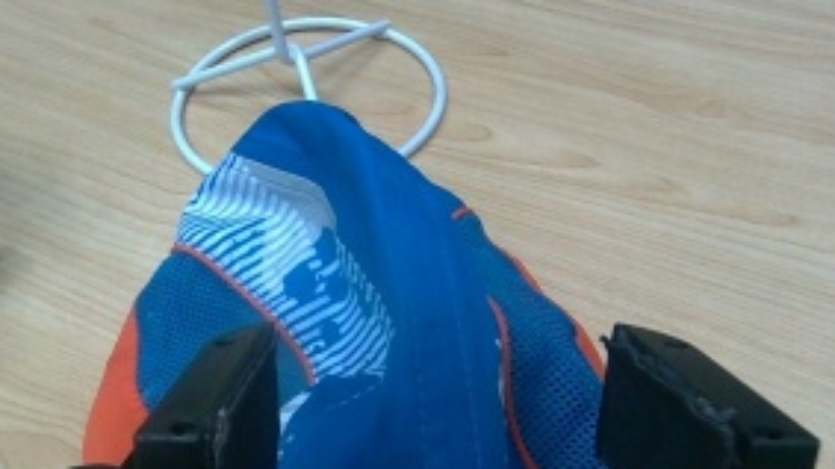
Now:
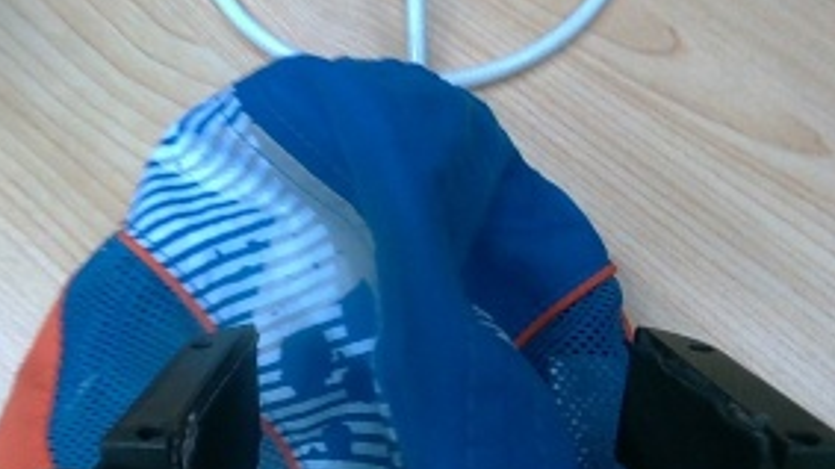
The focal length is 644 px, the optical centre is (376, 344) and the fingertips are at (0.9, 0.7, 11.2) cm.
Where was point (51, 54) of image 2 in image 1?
[93, 220]
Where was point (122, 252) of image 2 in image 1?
[180, 254]
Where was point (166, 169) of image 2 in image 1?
[194, 214]
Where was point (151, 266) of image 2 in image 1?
[201, 260]
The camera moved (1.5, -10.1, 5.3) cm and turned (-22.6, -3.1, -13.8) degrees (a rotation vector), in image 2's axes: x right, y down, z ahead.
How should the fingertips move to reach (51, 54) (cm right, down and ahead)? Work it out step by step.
Match in image 1: (93, 220)
Lens distortion: small
Without the rotation = (93, 220) rotated by (22.6, 3.1, 13.8) degrees = (160, -151)
Shift in y = -151 − 54 = -205 px
Pixels from centre = -151 − 344 = -495 px
Depth = (focal length × move down − pixels from centre × move ahead) / shift = (644 × (-10.1) − (-495) × 5.3) / (-205) = (-6504.4 − (-2623.5)) / (-205) = -3880.9 / (-205) = 18.9 cm
Right of the camera = (x − centre x) × depth / focal length = (51 − 376) × 18.9 / 644 = -9.5 cm
Down from the camera = (y − centre y) × depth / focal length = (54 − 344) × 18.9 / 644 = -8.5 cm
Offset = (right, down, depth) − fingertips = (-9.5, -8.5, 18.9) − (0.9, 0.7, 11.2) = (-10.4, -9.2, 7.7) cm
Between the fingers? no
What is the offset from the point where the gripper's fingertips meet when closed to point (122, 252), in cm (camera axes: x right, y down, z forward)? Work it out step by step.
Match in image 1: (180, 254)
Lens distortion: small
Without the rotation = (180, 254) rotated by (22.6, 3.1, 13.8) degrees = (254, -80)
Shift in y = -80 − 252 = -332 px
Pixels from centre = -80 − 344 = -424 px
Depth = (focal length × move down − pixels from centre × move ahead) / shift = (644 × (-10.1) − (-424) × 5.3) / (-332) = (-6504.4 − (-2247.2)) / (-332) = -4257.2 / (-332) = 12.8 cm
Right of the camera = (x − centre x) × depth / focal length = (122 − 376) × 12.8 / 644 = -5.0 cm
Down from the camera = (y − centre y) × depth / focal length = (252 − 344) × 12.8 / 644 = -1.8 cm
Offset = (right, down, depth) − fingertips = (-5.0, -1.8, 12.8) − (0.9, 0.7, 11.2) = (-5.9, -2.5, 1.6) cm
Between the fingers? no
